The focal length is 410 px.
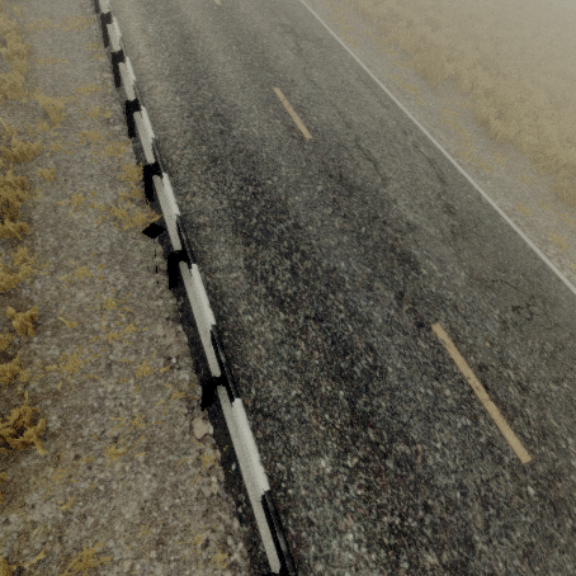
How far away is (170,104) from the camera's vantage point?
9133mm

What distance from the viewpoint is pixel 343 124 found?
9939 mm

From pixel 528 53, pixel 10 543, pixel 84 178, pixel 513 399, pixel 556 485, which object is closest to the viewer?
pixel 10 543

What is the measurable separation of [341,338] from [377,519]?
2380 mm

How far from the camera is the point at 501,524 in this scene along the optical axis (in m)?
5.34

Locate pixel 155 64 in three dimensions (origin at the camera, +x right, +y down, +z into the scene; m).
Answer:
(-3.44, -5.82, 10.01)

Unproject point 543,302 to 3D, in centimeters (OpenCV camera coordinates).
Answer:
(486, 24, 779)

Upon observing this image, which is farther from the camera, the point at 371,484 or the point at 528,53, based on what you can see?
the point at 528,53

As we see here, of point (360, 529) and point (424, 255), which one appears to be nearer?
point (360, 529)

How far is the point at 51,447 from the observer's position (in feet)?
16.6

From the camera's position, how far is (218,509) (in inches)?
198

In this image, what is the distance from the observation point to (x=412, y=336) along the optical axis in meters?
6.67

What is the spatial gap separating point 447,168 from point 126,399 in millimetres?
8721

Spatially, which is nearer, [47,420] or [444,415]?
[47,420]

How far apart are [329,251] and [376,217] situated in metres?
1.51

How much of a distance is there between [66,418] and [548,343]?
7.61m

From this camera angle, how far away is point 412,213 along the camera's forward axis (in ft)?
27.8

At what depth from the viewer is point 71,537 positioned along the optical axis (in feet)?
15.3

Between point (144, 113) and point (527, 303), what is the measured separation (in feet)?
26.6

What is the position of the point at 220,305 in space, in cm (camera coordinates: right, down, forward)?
(-107, 24, 642)

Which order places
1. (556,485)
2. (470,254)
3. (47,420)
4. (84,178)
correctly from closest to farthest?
(47,420) < (556,485) < (84,178) < (470,254)

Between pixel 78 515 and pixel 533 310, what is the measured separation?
775cm

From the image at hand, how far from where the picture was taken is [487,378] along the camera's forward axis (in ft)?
21.3
